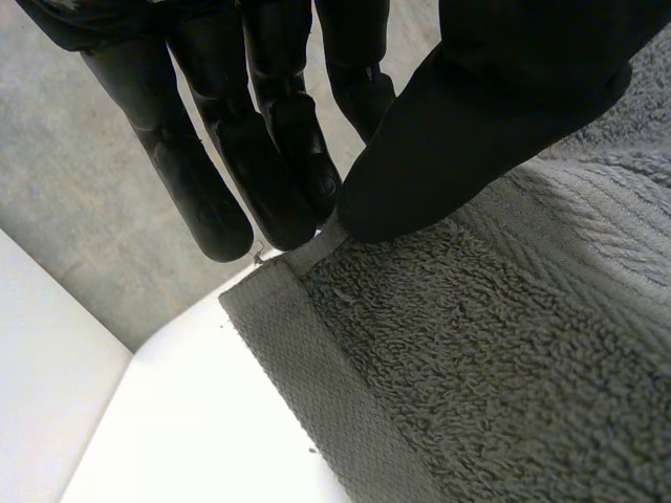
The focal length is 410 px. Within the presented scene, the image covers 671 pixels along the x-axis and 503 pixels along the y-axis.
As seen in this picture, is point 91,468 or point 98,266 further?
point 98,266

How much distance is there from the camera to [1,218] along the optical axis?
19.97 inches

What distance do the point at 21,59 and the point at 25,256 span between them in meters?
0.229

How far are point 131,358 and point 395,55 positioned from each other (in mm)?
540

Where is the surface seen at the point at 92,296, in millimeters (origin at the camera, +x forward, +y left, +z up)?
(556, 331, -56)

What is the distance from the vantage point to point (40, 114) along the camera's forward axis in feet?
1.587

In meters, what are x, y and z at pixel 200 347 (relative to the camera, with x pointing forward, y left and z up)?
(0.445, 0.147, -0.100)

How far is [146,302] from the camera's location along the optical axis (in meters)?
0.573

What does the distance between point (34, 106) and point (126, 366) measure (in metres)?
0.336

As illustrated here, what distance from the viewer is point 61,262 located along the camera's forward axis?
1.757 ft

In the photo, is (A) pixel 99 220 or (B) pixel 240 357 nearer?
(B) pixel 240 357

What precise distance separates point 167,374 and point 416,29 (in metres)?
0.519

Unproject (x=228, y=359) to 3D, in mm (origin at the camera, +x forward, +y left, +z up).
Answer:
(382, 101, -98)

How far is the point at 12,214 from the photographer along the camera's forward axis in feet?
1.668

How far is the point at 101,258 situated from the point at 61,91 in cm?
20.7

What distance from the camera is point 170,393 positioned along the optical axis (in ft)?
1.288

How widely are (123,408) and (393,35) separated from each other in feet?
1.800

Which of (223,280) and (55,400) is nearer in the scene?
(55,400)

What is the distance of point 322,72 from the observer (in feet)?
1.735

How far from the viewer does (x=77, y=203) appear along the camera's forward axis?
519 millimetres

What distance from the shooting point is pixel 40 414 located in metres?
0.384
